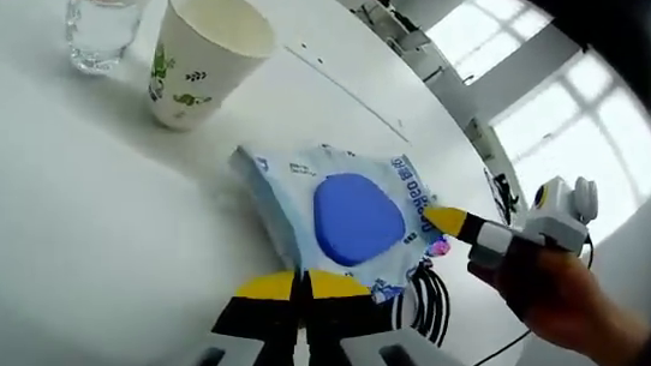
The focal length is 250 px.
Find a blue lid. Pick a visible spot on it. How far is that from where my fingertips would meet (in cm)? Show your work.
Where the fingertips would meet: at (297, 259), depth ≈ 12.4 cm
Blue lid: at (359, 222), depth ≈ 16.5 cm
Ahead = object depth − fingertip depth = 16.5 − 12.4 = 4.1 cm
Right of the fingertips ≈ 4.1 cm
Down from the fingertips ≈ -0.9 cm
Total distance = √(ahead² + right² + down²) = √(4.1² + 4.1² + (-0.9)²) = 5.9 cm
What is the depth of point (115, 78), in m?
0.14
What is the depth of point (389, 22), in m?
2.73
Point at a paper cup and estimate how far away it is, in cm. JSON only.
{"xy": [191, 87], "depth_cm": 12.3}
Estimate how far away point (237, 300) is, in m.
0.08
